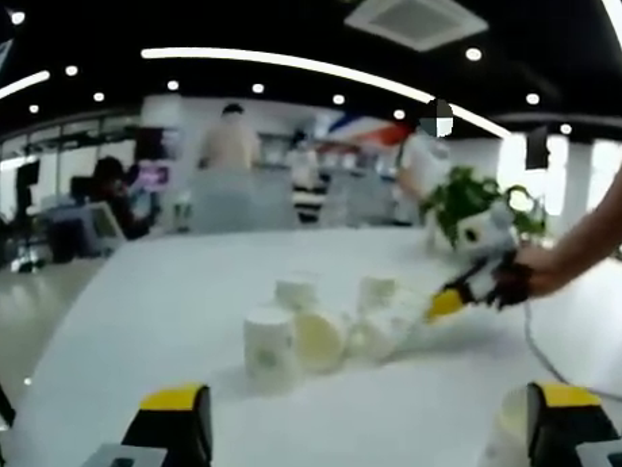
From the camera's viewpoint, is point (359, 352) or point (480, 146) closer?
point (359, 352)

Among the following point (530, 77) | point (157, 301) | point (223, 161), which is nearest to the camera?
point (157, 301)

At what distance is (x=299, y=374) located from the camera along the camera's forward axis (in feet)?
0.948

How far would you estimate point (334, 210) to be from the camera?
2581 mm

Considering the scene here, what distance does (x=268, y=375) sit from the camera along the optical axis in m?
0.266

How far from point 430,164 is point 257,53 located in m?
2.748

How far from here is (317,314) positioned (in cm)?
30.7

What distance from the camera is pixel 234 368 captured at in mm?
307

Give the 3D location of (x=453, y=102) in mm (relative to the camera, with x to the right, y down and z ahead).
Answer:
(2530, -2554, 4541)

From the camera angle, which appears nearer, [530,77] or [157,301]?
[157,301]

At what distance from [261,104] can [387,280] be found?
17.211ft

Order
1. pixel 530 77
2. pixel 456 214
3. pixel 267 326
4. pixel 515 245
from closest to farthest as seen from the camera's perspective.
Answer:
pixel 267 326, pixel 515 245, pixel 456 214, pixel 530 77

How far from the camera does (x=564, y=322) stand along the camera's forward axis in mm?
384

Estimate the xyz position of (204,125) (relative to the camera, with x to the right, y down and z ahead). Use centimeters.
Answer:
(-193.5, -192.9, 464.9)

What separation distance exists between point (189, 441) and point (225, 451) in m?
0.169

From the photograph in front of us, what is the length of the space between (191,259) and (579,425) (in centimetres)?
82.7

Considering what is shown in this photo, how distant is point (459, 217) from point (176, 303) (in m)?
0.755

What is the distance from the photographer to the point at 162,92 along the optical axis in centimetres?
419.1

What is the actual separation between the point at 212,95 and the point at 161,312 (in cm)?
510.4

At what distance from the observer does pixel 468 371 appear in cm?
28.9

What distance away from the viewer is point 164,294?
0.508 m

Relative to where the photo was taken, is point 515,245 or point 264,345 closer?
point 264,345

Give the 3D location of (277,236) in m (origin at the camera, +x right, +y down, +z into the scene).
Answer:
(-0.125, 0.009, 1.090)
